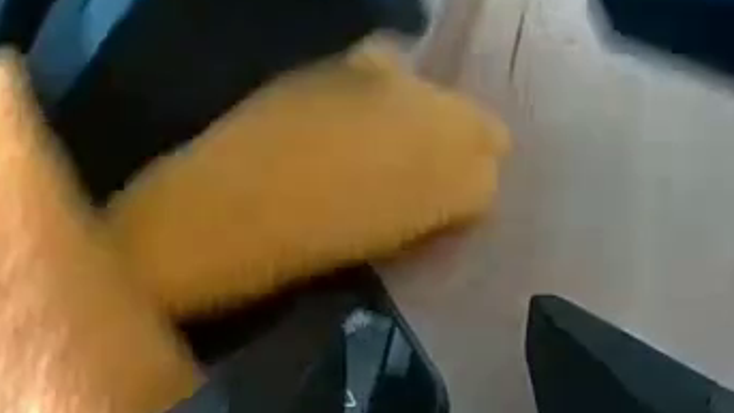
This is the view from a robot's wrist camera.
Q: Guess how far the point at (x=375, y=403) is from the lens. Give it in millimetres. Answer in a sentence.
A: That's 109 mm.
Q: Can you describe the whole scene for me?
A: The view is a blurry close-up of a pale surface, with a soft-looking yellow-orange thing across the middle and another orange shape at the left edge. Black and dark objects sit above and below it, and dark pointed shapes come in from the right. It isn't clear exactly what most of the objects are.
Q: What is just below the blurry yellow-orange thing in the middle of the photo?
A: A dark object with a rounded corner
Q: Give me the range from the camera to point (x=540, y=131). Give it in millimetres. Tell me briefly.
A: Roughly 139 mm.
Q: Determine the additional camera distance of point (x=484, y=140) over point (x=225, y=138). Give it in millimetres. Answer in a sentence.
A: Point (x=484, y=140) sits 28 mm further back.
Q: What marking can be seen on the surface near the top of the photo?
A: A thin dark line
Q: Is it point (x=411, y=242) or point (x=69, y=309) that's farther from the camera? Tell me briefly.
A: Point (x=411, y=242).
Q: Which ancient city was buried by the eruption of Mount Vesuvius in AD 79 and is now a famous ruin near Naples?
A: Pompeii was buried by the eruption of Mount Vesuvius in AD 79.
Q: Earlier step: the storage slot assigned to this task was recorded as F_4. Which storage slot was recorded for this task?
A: The recorded storage slot was F_4.
